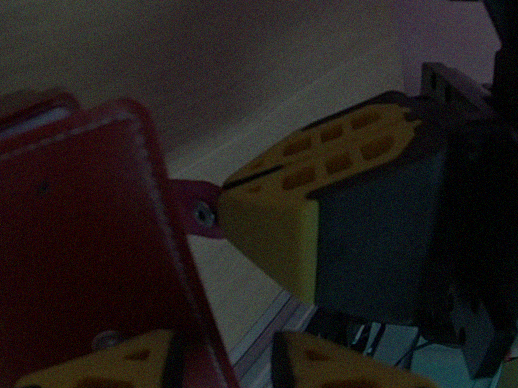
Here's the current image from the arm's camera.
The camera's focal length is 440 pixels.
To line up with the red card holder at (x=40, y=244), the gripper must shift left.
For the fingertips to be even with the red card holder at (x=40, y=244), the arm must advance 0.5 centimetres.
